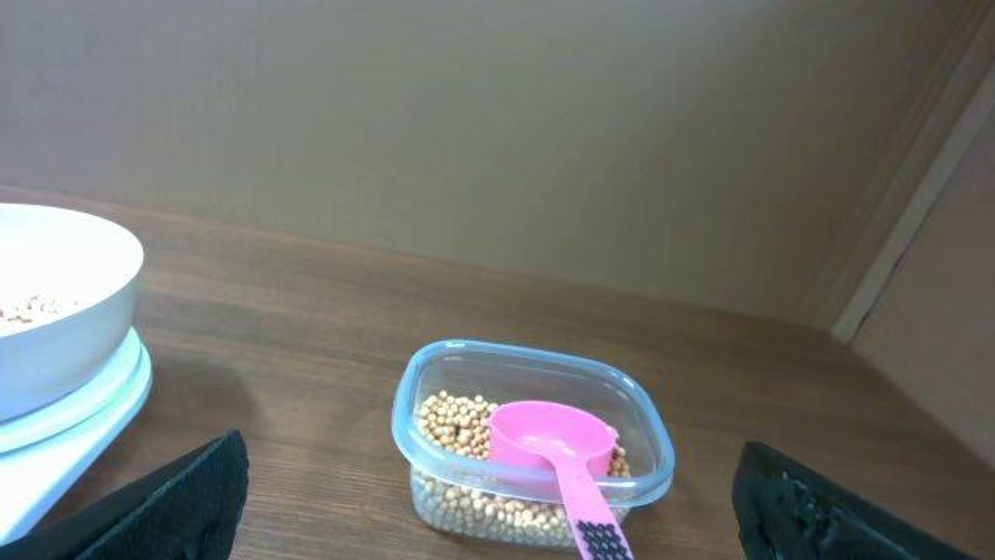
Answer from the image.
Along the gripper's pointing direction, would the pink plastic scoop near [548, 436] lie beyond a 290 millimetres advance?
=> No.
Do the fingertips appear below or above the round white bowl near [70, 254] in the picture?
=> Below.
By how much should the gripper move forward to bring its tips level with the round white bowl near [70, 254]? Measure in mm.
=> 235 millimetres.
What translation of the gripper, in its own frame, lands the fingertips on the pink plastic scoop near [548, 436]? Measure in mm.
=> Right 34 millimetres, down 155 millimetres, forward 181 millimetres.
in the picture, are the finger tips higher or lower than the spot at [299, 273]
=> Lower.
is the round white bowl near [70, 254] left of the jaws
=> Yes.
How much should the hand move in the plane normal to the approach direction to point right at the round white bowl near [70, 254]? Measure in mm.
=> Left 282 millimetres, down 52 millimetres.
